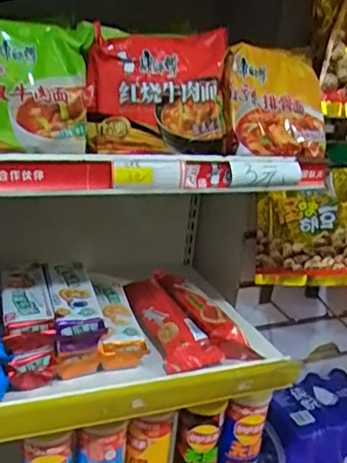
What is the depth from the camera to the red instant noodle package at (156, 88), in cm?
58.0
